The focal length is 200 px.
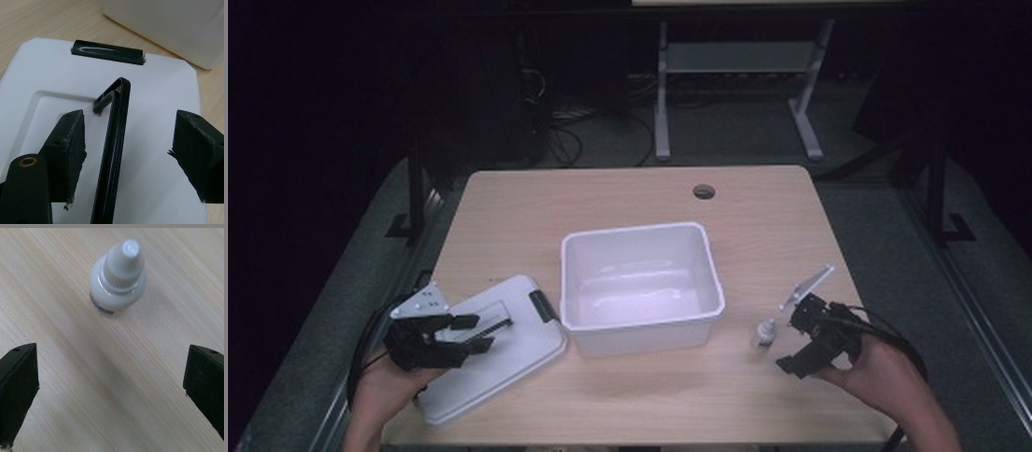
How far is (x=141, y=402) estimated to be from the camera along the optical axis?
0.525ft

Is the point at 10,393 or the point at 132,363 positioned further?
the point at 132,363

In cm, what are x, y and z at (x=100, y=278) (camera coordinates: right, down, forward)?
(-0.6, -3.1, 10.1)

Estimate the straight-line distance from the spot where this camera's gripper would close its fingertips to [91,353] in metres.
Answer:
0.044

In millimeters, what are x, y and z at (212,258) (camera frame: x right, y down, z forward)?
(78, -64, 168)

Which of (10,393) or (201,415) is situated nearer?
(10,393)

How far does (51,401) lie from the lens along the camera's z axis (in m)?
0.151

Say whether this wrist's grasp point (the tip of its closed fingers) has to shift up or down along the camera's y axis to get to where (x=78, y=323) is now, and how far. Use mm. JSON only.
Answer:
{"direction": "up", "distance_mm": 19}

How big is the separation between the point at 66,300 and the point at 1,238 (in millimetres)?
68

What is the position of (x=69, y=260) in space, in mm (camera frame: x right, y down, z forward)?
(-33, -61, 152)

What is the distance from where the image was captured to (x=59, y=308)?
151 millimetres

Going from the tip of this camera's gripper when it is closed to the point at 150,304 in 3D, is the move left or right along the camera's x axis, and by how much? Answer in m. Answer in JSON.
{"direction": "right", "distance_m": 0.032}

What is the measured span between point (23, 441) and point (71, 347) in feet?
0.266

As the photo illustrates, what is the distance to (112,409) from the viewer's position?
0.516 ft

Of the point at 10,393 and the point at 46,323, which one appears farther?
the point at 46,323

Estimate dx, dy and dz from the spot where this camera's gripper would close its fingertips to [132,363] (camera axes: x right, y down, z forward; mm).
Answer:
(19, 12, 47)

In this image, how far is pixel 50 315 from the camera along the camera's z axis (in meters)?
0.151

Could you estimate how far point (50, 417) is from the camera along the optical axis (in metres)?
0.151

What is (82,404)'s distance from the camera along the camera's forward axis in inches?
6.07

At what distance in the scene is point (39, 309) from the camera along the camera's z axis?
14.9 cm

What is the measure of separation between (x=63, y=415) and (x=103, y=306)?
0.295 feet

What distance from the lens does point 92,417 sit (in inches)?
6.11

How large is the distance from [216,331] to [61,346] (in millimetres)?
122

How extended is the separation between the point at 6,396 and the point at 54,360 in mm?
88
